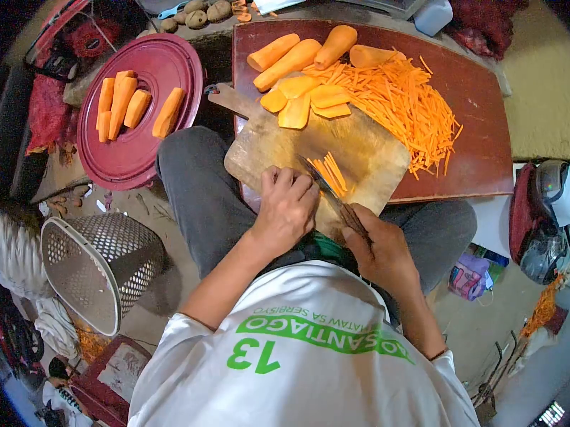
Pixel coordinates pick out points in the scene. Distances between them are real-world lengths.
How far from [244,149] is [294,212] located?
0.156 meters

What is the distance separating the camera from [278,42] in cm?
33.3

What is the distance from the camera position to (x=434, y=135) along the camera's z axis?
1.179 ft

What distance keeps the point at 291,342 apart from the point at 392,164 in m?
0.349

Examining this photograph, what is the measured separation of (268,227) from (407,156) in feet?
0.985

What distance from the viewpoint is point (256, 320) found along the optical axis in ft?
0.802

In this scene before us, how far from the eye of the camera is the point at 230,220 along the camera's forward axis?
1.163 feet

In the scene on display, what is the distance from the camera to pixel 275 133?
0.364 m

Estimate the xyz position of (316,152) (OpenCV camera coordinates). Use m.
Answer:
(0.054, -0.106, 0.368)

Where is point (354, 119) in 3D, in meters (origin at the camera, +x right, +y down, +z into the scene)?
(0.124, -0.174, 0.360)

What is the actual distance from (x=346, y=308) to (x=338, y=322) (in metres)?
0.032

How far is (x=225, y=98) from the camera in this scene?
1.153 ft

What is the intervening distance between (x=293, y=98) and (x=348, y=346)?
384 mm

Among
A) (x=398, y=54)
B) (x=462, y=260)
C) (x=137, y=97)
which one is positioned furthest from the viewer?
(x=462, y=260)

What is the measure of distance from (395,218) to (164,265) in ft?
2.806

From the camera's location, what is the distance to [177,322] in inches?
11.19

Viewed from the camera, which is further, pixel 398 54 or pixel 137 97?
pixel 137 97

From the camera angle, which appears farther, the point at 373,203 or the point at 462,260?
the point at 462,260

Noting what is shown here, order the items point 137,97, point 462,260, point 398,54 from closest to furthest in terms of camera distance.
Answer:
1. point 398,54
2. point 137,97
3. point 462,260

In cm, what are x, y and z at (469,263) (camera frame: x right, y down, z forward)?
(101.2, 26.5, 85.4)

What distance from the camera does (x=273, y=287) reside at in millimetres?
333

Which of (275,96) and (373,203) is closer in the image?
(275,96)

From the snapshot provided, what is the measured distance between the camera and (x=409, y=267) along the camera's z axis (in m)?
0.269
